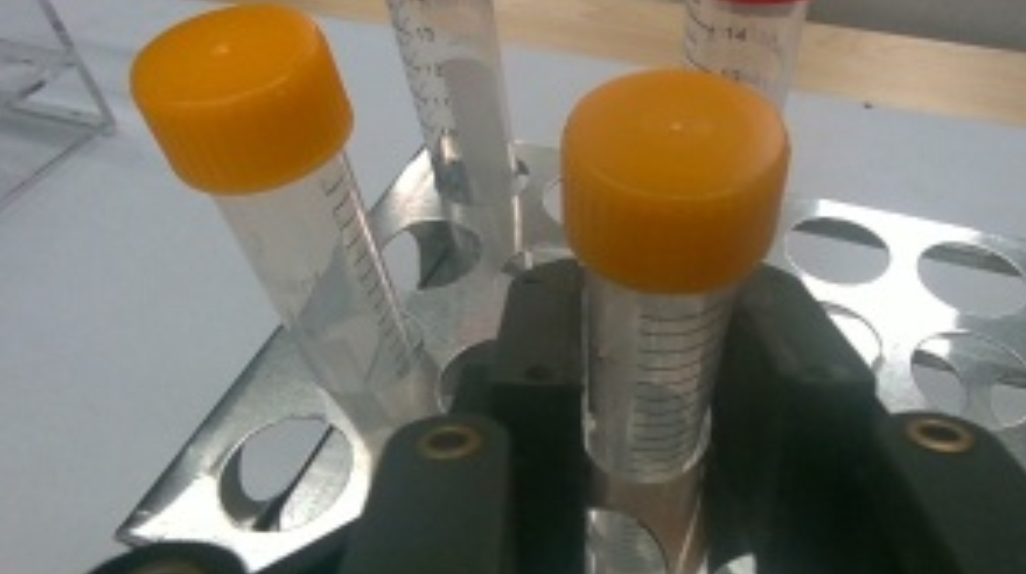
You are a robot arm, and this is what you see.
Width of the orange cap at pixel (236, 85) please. 2.0cm
